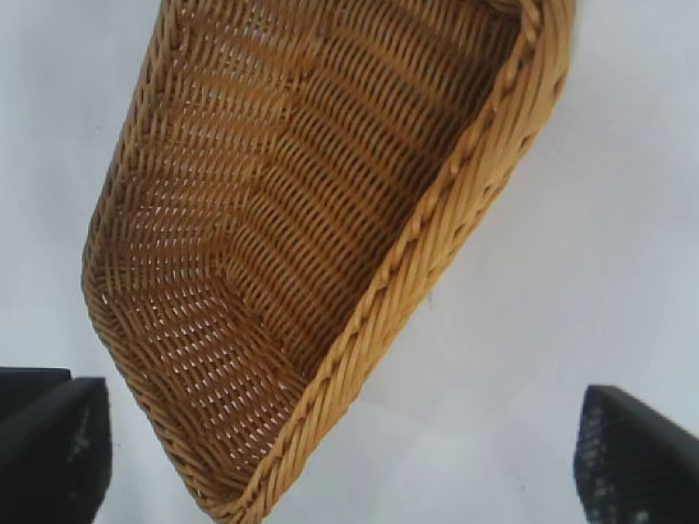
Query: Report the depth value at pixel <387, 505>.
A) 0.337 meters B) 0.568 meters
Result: A
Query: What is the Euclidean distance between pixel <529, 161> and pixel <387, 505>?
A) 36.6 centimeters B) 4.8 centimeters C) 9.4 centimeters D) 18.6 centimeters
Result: D
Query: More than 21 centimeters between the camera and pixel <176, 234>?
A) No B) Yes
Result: B
